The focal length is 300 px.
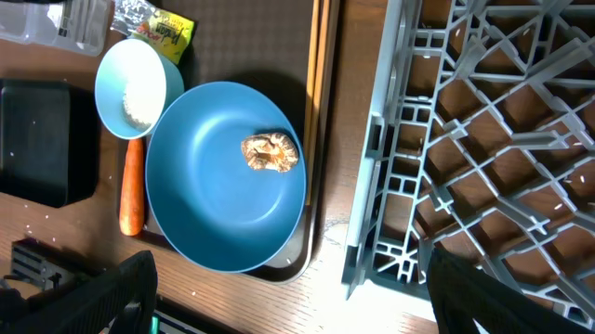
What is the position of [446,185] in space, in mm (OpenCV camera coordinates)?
(136, 18, 269)

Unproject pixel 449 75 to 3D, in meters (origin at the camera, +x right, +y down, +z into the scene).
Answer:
(0.137, -0.080, 0.266)

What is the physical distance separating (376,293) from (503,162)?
165 millimetres

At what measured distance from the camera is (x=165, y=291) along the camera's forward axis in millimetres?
424

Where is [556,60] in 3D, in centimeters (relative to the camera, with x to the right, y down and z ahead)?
(17.1, -6.9, 19.6)

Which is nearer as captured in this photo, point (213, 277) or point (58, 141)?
point (213, 277)

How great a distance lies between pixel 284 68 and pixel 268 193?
0.467 ft

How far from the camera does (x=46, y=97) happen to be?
0.49m

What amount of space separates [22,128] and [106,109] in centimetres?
26.7

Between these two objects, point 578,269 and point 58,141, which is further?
point 58,141

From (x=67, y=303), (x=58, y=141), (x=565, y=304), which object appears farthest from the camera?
(x=58, y=141)

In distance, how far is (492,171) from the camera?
0.27 metres

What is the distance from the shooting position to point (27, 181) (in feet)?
1.72

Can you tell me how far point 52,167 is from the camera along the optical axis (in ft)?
1.63

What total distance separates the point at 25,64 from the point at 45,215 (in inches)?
10.41

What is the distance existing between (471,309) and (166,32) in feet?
1.39

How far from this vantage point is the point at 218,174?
0.37 m

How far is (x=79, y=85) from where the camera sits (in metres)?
0.47

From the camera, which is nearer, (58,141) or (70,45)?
(70,45)

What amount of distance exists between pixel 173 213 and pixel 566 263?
392mm

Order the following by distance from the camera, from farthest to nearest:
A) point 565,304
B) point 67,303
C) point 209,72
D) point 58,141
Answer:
1. point 58,141
2. point 209,72
3. point 565,304
4. point 67,303

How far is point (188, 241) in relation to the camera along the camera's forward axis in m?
0.35

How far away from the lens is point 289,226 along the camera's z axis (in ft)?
0.99
